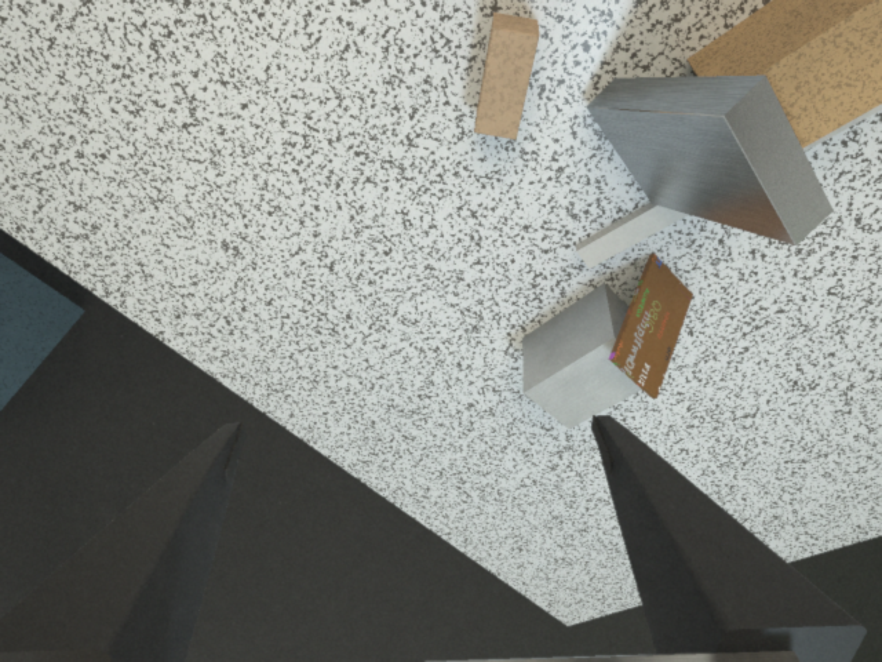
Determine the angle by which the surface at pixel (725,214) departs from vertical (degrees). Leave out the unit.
28

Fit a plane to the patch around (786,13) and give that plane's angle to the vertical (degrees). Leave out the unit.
0

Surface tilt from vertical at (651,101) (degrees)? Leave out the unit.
0

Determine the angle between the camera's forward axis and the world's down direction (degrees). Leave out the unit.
40

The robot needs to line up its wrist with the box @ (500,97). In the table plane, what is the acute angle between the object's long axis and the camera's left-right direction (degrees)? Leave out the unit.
82

